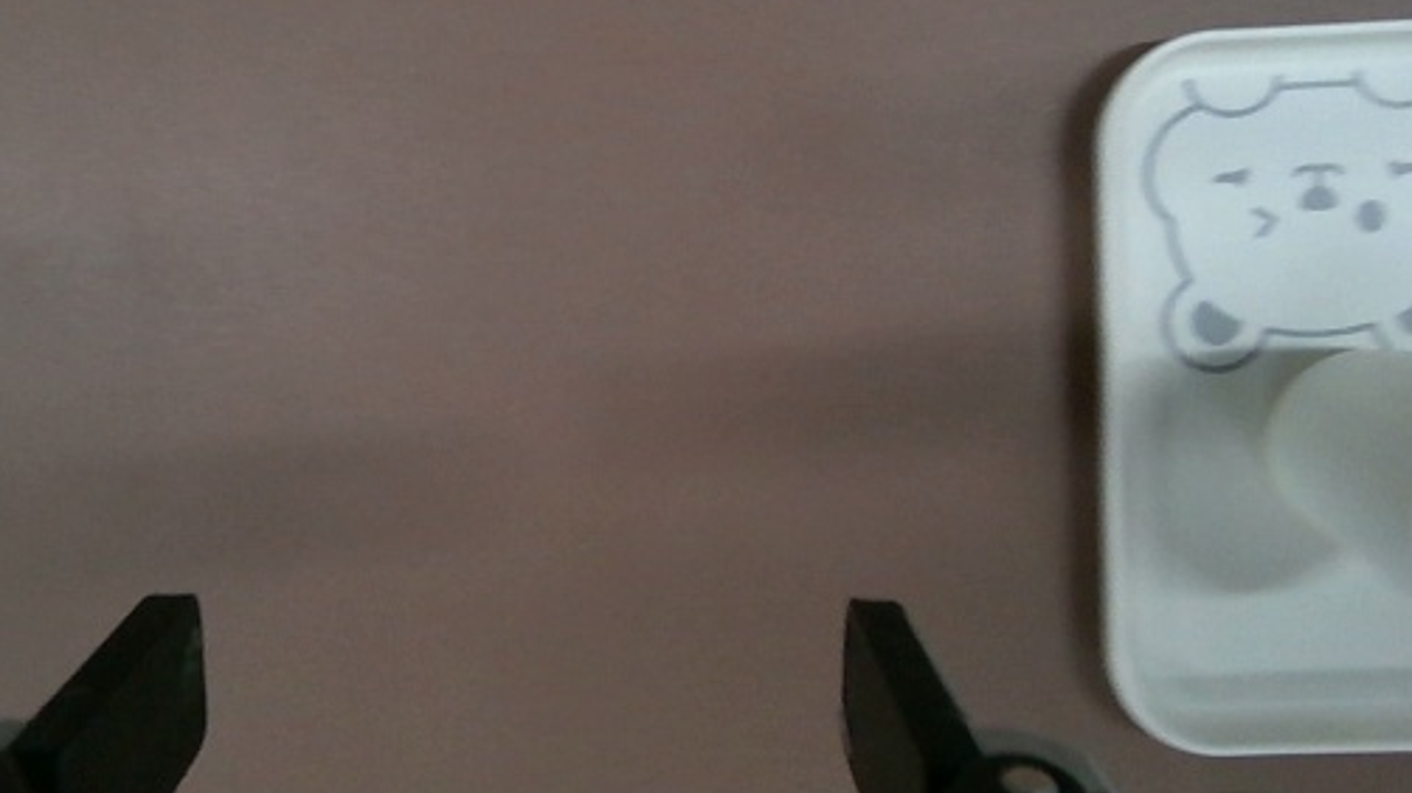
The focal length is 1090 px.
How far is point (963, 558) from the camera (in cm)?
34.4
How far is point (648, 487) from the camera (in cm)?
34.8
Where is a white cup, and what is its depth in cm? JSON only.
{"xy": [1374, 445], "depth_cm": 28.5}
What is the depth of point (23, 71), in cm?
35.1
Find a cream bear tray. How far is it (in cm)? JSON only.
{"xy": [1292, 170], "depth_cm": 32.9}
